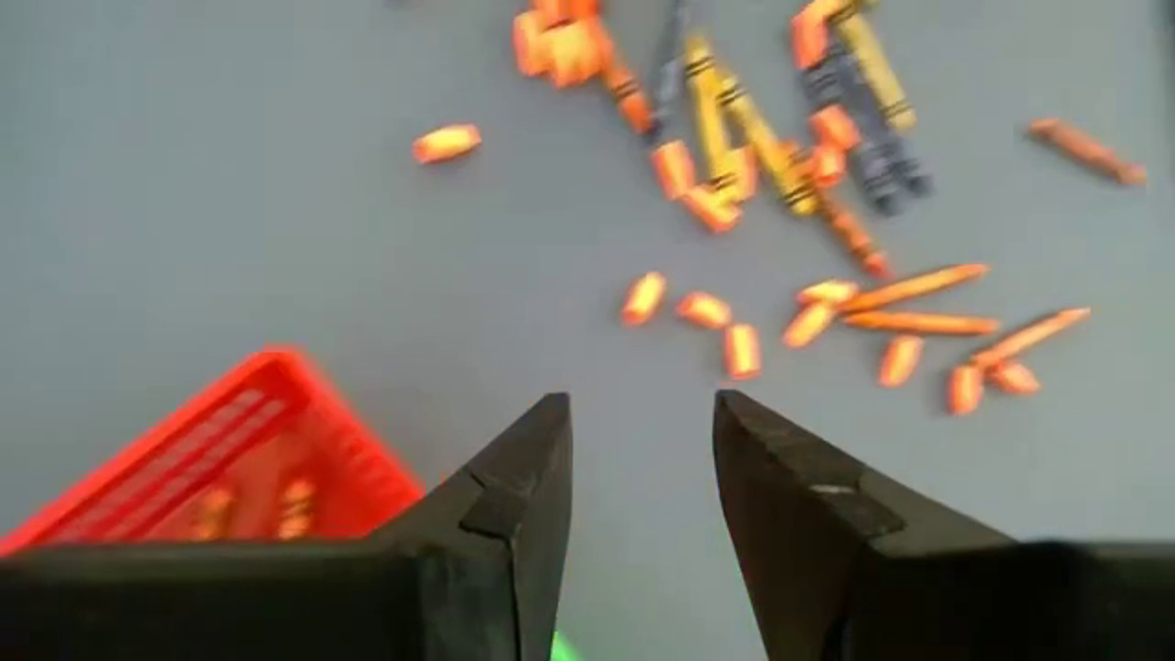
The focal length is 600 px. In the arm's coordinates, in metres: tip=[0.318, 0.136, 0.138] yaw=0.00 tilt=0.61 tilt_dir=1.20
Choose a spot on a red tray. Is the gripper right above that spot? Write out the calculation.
Red tray: at (201, 459)
Going straight down, the gripper lands at: (524, 439)
Offset right in the picture ≈ -0.111 m
Offset up in the picture ≈ -0.008 m
Picture right, in the arm's axes = (cos(yaw), sin(yaw)) = (cos(0.00), sin(0.00)) = (1.000, 0.000)
Picture up, in the arm's axes = (-sin(yaw), cos(yaw)) = (0.000, 1.000)
Move = offset right * picture right + offset up * picture up = -0.111 * (1.000, 0.000) + (-0.008) * (0.000, 1.000) = (-0.111, -0.008) m
Goal = tip + move = (0.318, 0.136) + (-0.111, -0.008) = (0.207, 0.128) m
Length of the move = sqrt((-0.111)^2 + (-0.008)^2) = 0.111 m
Lined up (within 0.02 m)? 0.111 >= 0.02, so no
